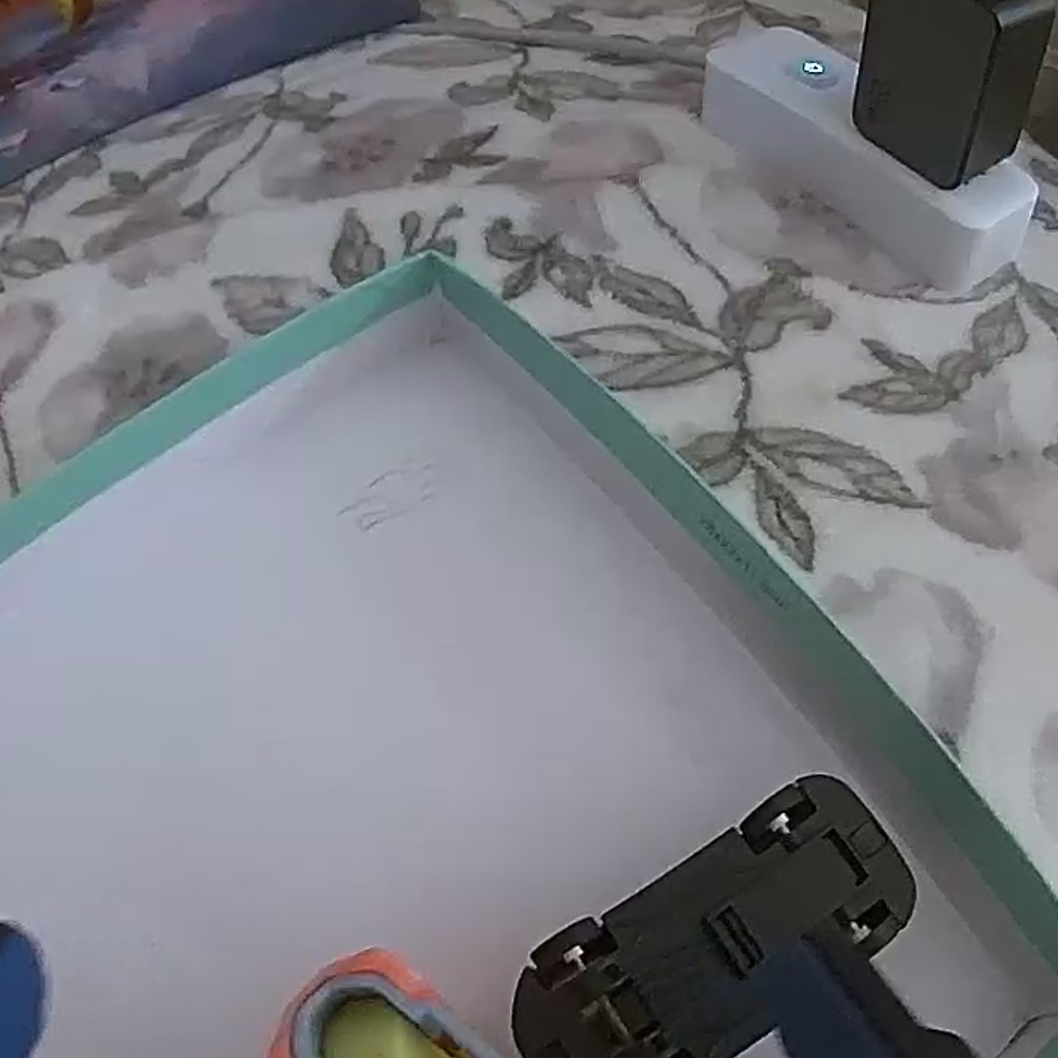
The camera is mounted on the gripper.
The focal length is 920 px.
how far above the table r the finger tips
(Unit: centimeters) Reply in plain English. The tool tip's height over the table is 5.8 centimetres.
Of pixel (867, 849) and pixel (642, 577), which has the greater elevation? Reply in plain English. Of pixel (867, 849) and pixel (642, 577), pixel (867, 849) is higher.
